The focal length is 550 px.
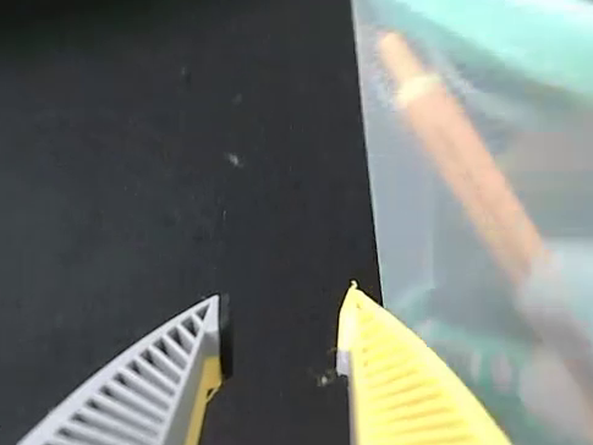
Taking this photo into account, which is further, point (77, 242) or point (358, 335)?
point (77, 242)

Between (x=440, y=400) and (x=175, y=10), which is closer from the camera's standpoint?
(x=440, y=400)

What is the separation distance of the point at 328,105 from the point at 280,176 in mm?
57

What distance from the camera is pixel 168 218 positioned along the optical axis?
0.986 ft

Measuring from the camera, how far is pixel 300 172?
12.35 inches

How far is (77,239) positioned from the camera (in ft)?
0.968

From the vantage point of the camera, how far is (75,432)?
3.59 inches

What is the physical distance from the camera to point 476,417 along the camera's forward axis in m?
0.095

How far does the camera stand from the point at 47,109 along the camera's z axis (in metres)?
0.340

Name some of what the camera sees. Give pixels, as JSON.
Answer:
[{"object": "orange pencil", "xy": [454, 170]}]

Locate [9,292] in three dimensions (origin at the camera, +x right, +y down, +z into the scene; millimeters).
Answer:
(-149, 37, 280)

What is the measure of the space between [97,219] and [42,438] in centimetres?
22.7

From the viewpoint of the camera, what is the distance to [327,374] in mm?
260

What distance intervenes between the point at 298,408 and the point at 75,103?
0.230m

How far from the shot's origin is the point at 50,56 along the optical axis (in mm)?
361

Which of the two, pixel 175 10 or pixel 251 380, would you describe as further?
pixel 175 10

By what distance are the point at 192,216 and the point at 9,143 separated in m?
0.129

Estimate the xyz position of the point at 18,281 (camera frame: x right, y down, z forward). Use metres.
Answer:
(-0.145, 0.031, 0.283)
